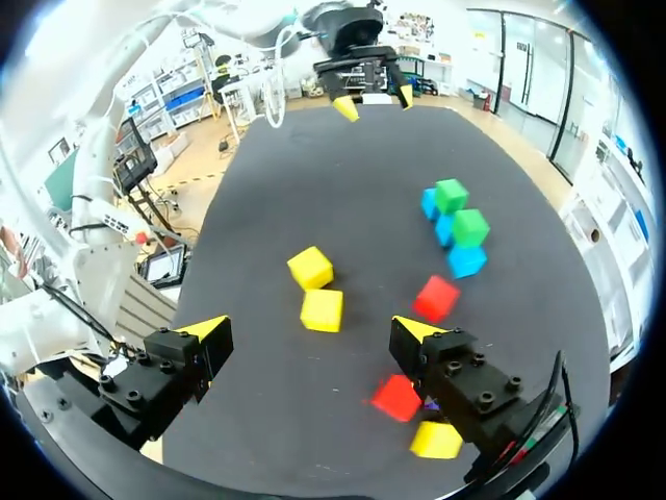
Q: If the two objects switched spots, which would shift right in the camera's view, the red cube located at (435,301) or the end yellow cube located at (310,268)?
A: The end yellow cube.
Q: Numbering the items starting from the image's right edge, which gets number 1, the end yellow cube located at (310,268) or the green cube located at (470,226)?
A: The green cube.
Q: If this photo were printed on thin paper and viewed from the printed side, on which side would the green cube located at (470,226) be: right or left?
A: Right.
